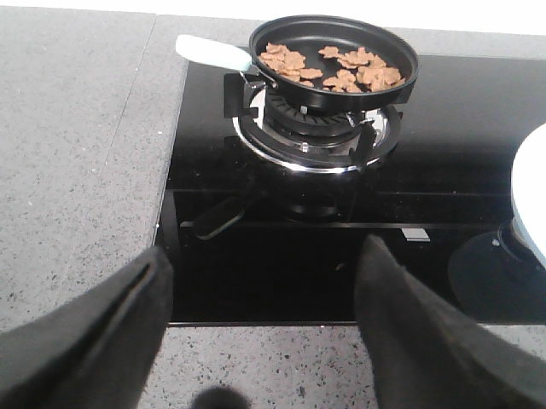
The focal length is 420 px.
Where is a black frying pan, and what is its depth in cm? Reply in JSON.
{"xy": [305, 34], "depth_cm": 46.0}
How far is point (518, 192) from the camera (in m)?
0.301
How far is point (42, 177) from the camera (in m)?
0.381
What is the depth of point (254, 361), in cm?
27.5
